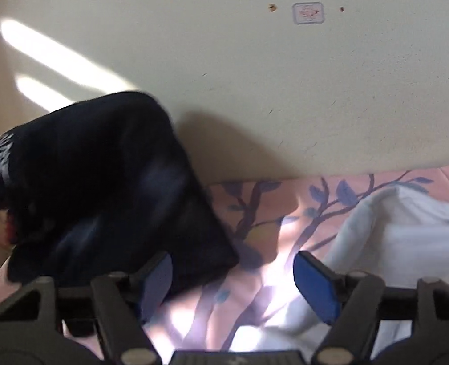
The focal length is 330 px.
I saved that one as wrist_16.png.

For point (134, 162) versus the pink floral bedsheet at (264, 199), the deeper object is the pink floral bedsheet at (264, 199).
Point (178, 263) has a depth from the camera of 284 mm.
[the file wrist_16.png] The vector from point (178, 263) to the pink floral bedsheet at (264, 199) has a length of 148 mm.
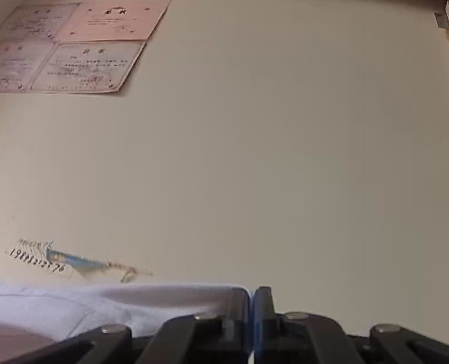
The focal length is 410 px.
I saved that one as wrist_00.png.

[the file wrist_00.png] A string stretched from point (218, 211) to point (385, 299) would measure 288 mm.
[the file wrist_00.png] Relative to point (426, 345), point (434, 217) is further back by 563 mm.
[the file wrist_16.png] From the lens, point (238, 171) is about 427 mm away.
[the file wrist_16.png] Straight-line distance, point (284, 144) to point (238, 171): 70 mm.
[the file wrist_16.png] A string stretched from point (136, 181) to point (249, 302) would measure 151 mm.
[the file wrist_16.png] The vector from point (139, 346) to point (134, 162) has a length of 263 mm.
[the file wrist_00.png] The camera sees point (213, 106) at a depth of 837 mm.
